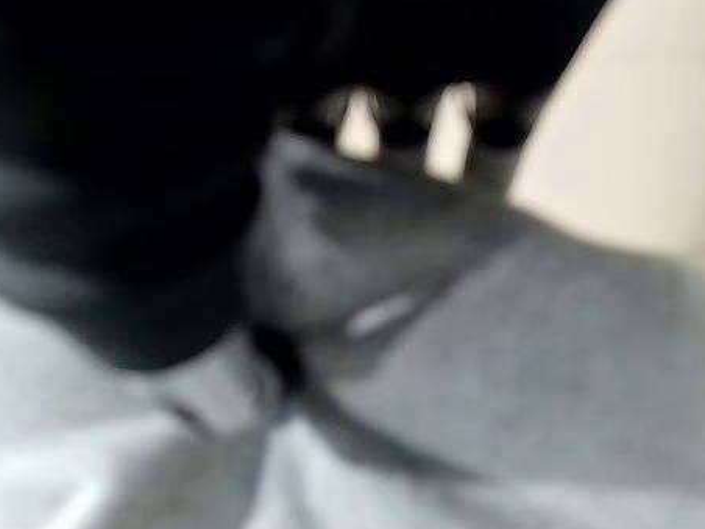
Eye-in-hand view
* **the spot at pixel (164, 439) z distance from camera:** 9 centimeters.
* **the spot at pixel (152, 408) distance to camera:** 9 centimeters.
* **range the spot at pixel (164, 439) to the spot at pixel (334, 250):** 5 centimeters.
